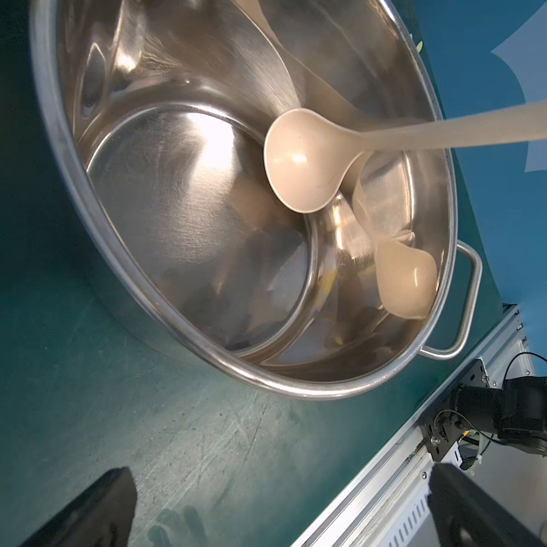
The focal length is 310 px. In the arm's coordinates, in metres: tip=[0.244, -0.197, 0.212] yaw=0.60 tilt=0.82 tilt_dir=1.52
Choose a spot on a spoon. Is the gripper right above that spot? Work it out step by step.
Spoon: pixel (310, 149)
Spot straight below the gripper: (155, 385)
Error right in the picture ≈ 0.113 m
Error up in the picture ≈ 0.203 m
Picture right, in the arm's axes = (cos(yaw), sin(yaw)) = (cos(0.60), sin(0.60)) = (0.825, 0.565)
Picture up, in the arm's axes = (-sin(yaw), cos(yaw)) = (-0.565, 0.825)
Move = error right * picture right + error up * picture up = 0.113 * (0.825, 0.565) + 0.203 * (-0.565, 0.825) = (-0.021, 0.231) m
Goal = tip + move = (0.244, -0.197) + (-0.021, 0.231) = (0.223, 0.034) m
Distance to move = sqrt((-0.021)^2 + 0.231^2) = 0.232 m
Lined up (within 0.02 m)? 0.232 >= 0.02, so no
